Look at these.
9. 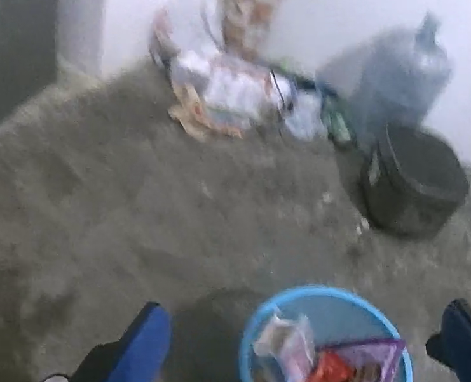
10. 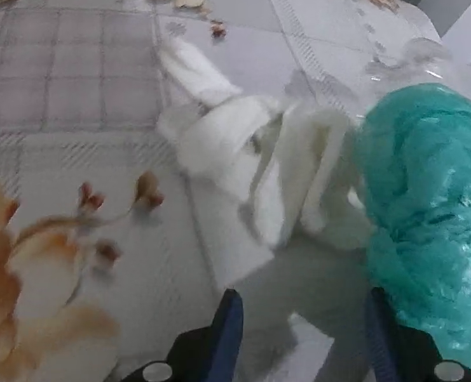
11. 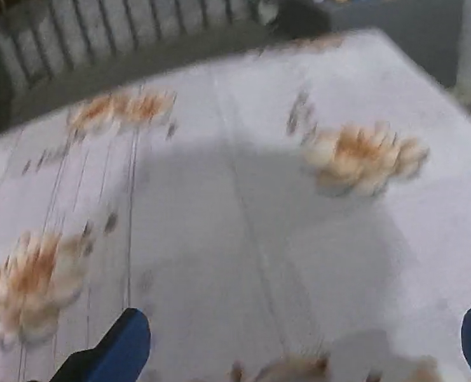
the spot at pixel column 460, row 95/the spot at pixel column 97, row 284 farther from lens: The spot at pixel column 460, row 95.
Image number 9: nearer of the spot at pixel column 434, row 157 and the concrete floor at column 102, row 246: The concrete floor at column 102, row 246.
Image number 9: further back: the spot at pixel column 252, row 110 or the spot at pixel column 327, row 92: The spot at pixel column 327, row 92.
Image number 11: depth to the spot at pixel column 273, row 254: 27 centimetres.
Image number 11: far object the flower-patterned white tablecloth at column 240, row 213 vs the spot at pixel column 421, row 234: The flower-patterned white tablecloth at column 240, row 213.
